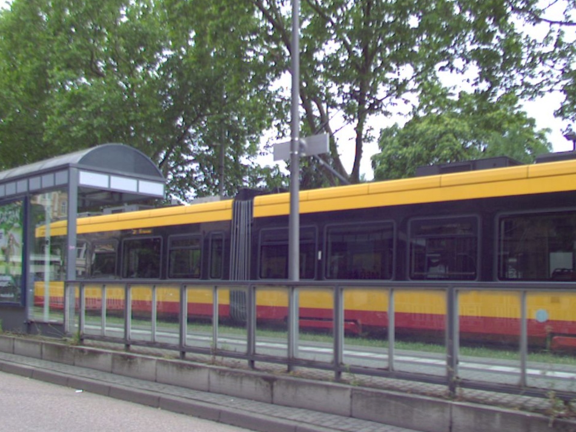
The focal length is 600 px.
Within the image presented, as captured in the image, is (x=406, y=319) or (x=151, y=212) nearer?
(x=406, y=319)

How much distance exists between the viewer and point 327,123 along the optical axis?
635 cm

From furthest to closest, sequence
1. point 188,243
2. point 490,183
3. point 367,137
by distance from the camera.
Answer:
point 367,137
point 188,243
point 490,183

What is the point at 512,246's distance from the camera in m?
11.3

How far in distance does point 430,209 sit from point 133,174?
550 cm

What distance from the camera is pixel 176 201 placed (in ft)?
59.5

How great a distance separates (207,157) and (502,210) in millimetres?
24889

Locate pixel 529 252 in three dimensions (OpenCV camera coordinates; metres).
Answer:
(4.98, 0.73, 12.36)

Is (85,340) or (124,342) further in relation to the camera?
(85,340)

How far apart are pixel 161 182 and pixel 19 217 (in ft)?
8.08

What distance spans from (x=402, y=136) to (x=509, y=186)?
4039 cm

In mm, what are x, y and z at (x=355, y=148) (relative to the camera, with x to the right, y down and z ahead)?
(2700, -2566, 24103)

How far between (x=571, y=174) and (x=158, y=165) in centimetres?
704

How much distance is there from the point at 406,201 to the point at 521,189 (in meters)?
2.29

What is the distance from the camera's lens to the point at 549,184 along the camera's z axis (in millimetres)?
10116

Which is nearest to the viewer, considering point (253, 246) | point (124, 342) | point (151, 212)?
point (124, 342)

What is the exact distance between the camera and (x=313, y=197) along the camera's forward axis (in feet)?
44.7

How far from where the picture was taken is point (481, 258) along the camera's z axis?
12763 mm

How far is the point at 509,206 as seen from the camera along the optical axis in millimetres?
10522

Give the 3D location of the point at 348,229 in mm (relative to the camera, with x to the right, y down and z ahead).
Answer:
(1581, 358, 15742)

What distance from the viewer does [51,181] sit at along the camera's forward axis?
9.85m

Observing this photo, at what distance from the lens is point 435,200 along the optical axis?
37.9 ft

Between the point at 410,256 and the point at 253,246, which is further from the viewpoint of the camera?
the point at 253,246
